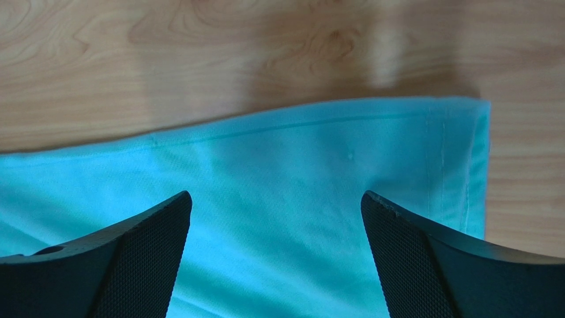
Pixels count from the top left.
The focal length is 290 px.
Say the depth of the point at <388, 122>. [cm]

About 13.4 cm from the camera.

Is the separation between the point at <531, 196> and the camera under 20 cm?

yes

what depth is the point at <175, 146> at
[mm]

Its depth is about 166 mm.

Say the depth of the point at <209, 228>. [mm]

I'd estimate 190 mm.

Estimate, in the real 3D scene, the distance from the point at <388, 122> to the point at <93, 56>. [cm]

About 15.7 cm.

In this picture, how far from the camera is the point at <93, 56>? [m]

It's 0.151 m away.

